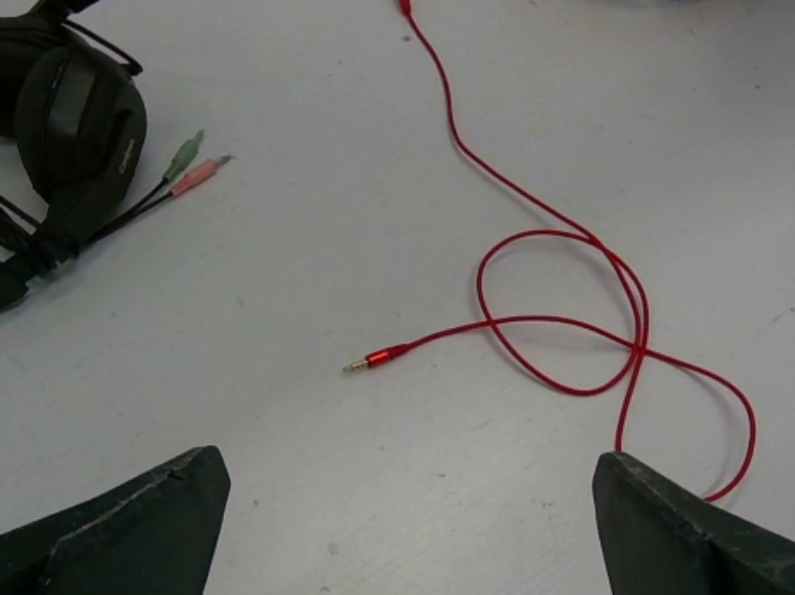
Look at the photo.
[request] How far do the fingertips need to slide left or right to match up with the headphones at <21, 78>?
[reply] 22.1 cm left to line up with the headphones at <21, 78>.
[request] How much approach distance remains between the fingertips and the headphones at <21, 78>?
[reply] Around 28.0 cm to go.
